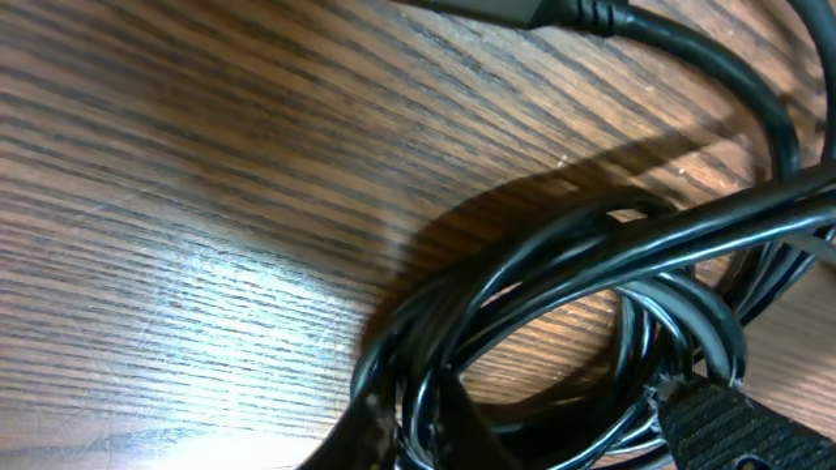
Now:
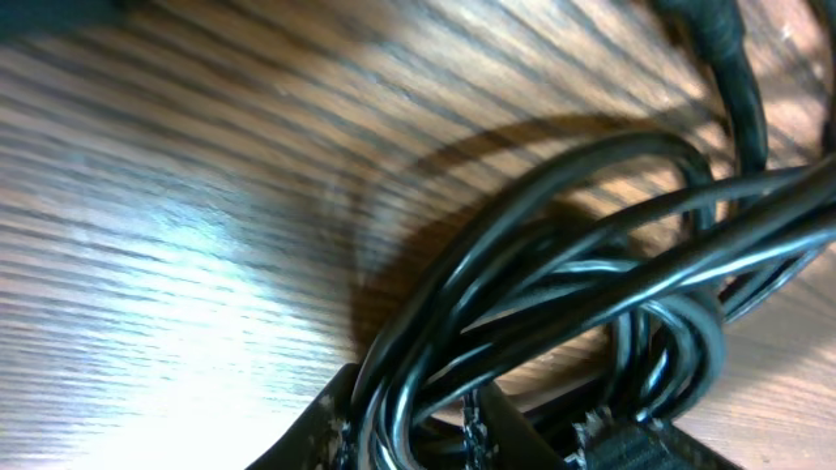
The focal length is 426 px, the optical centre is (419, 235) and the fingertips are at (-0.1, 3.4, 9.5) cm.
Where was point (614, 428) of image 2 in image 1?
[688, 388]
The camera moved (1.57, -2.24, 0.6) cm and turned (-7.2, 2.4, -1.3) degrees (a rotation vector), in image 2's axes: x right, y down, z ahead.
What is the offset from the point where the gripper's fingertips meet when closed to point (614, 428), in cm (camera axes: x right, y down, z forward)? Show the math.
Same point in image 1: (688, 388)
Lens distortion: small
Corrected for the turn = (688, 388) rotated by (7.2, -2.4, 1.3) degrees = (652, 332)
Parallax in y = 332 − 428 = -96 px
Pixels from centre = 332 − 235 = 97 px
Depth = (focal length × move down − pixels from centre × move ahead) / parallax = (426 × (-2.24) − 97 × 0.6) / (-96) = (-954.24 − 58.2) / (-96) = -1012.44 / (-96) = 10.5 cm
Right of the camera = (x − centre x) × depth / focal length = (614 − 419) × 10.5 / 426 = 4.8 cm
Down from the camera = (y − centre y) × depth / focal length = (428 − 235) × 10.5 / 426 = 4.8 cm
From the fingertips = (right, down, depth) − fingertips = (4.8, 4.8, 10.5) − (-0.1, 3.4, 9.5) = (4.9, 1.4, 1.0) cm
Is that point where the fingertips would close? maybe
